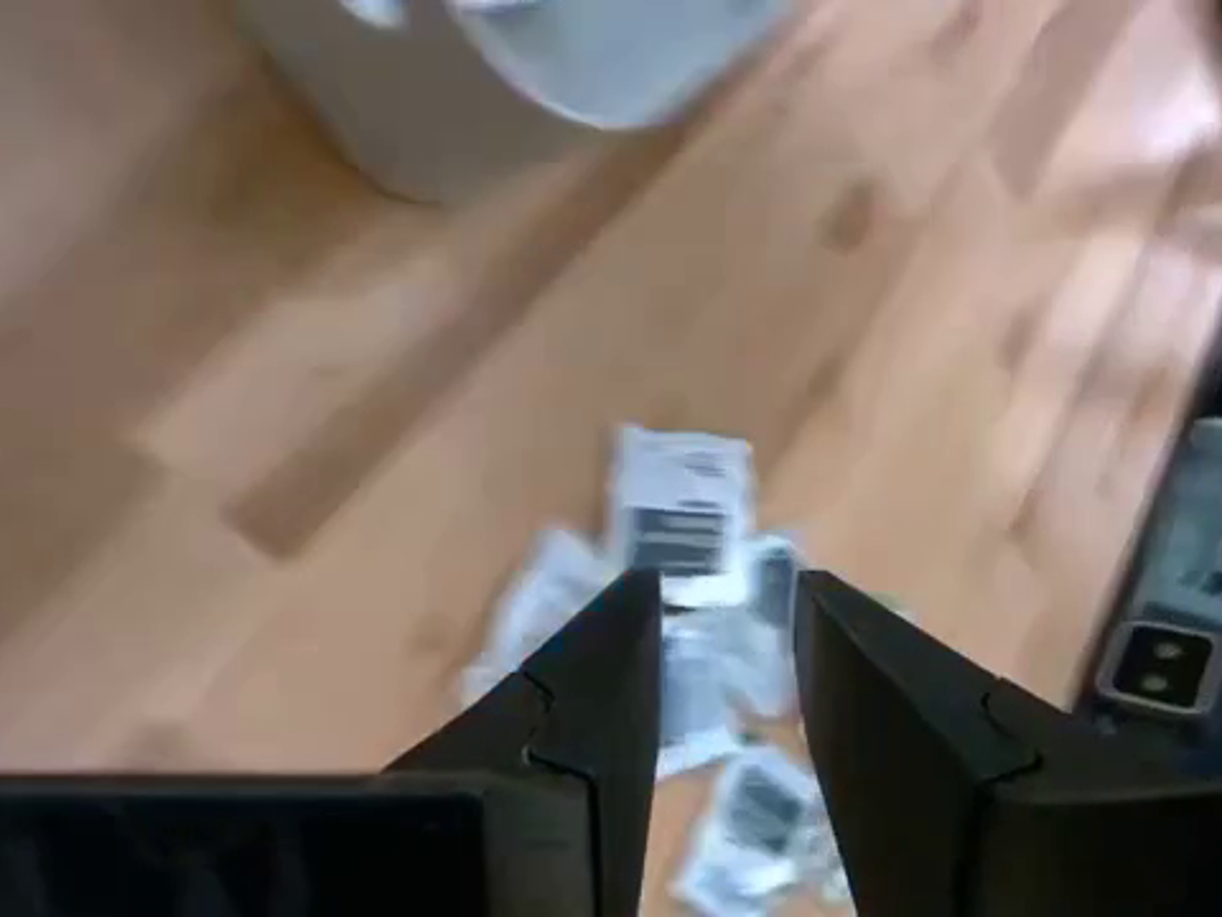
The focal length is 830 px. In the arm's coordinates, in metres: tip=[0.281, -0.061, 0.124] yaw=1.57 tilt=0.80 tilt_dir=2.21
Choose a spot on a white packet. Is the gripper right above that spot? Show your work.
White packet: pixel (681, 472)
Going straight down, the gripper lands at: (381, 581)
Offset right in the image ≈ 0.090 m
Offset up in the image ≈ 0.031 m
Image right, in the arm's axes = (cos(yaw), sin(yaw)) = (cos(1.57), sin(1.57)) = (0.001, 1.000)
Image up, in the arm's axes = (-sin(yaw), cos(yaw)) = (-1.000, 0.001)
Move = offset right × image right + offset up × image up = 0.090 × (0.001, 1.000) + 0.031 × (-1.000, 0.001) = (-0.031, 0.090) m
New position = tip + move = (0.281, -0.061) + (-0.031, 0.090) = (0.250, 0.029) m
Distance to move = √((-0.031)² + 0.090²) = 0.095 m
Lined up (within 0.02 m)? 0.095 ≥ 0.02, so no
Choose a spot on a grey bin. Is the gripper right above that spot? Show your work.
Grey bin: pixel (454, 87)
Going straight down, the gripper lands at: (381, 581)
Offset right in the image ≈ -0.016 m (measured in the arm's xy plane; from this camera angle, the point appears right of the landing spot)
Offset up in the image ≈ 0.091 m
Image right, in the arm's axes = (cos(yaw), sin(yaw)) = (cos(1.57), sin(1.57)) = (0.001, 1.000)
Image up, in the arm's axes = (-sin(yaw), cos(yaw)) = (-1.000, 0.001)
Move = offset right × image right + offset up × image up = -0.016 × (0.001, 1.000) + 0.091 × (-1.000, 0.001) = (-0.091, -0.016) m
New position = tip + move = (0.281, -0.061) + (-0.091, -0.016) = (0.190, -0.077) m
Distance to move = √((-0.091)² + (-0.016)²) = 0.092 m
Lined up (within 0.02 m)? 0.092 ≥ 0.02, so no
